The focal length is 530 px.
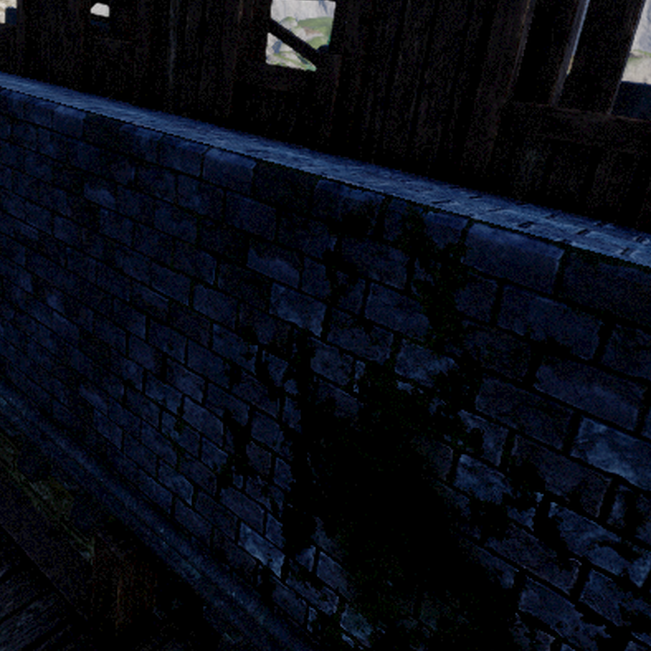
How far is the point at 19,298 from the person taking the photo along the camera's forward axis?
437 centimetres

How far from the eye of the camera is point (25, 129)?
3757 millimetres

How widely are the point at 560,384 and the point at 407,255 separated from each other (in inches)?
30.1

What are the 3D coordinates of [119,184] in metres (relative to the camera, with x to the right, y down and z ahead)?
(-1.26, -0.89, 3.24)

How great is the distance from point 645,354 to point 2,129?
4.43 meters

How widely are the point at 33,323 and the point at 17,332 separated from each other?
328 mm

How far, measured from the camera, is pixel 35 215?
3934mm

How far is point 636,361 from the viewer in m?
1.75

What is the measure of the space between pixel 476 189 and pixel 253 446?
189 centimetres

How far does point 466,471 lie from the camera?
2.26 m

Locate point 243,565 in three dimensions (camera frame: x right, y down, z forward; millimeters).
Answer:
(-472, 1390, 3356)

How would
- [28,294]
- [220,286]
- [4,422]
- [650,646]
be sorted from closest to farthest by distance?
[650,646], [220,286], [28,294], [4,422]

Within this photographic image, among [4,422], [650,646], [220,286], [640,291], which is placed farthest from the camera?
[4,422]

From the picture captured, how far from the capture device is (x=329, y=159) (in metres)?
3.05

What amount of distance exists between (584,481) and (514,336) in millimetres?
577

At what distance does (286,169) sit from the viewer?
97.7 inches

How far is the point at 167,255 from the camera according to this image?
10.2ft

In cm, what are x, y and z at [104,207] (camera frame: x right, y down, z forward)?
(-140, -77, 339)

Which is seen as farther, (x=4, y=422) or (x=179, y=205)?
(x=4, y=422)

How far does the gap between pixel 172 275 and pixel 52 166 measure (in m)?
1.38

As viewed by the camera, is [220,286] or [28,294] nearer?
[220,286]

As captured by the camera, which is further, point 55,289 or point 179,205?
point 55,289

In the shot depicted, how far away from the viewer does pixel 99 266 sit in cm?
357
